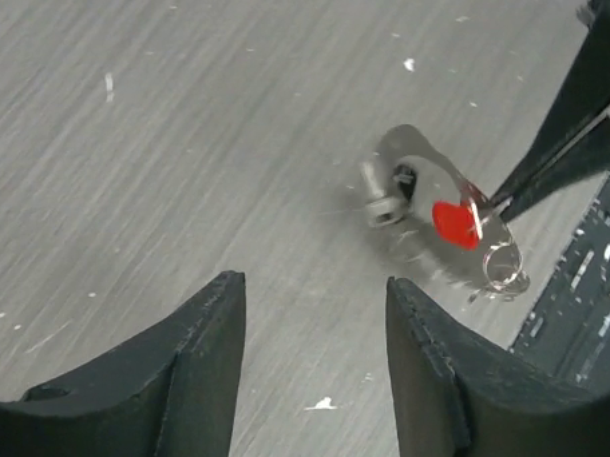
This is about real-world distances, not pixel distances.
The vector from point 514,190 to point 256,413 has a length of 26.3cm.
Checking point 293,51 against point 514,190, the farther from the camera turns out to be point 293,51.
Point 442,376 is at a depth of 8.2cm.
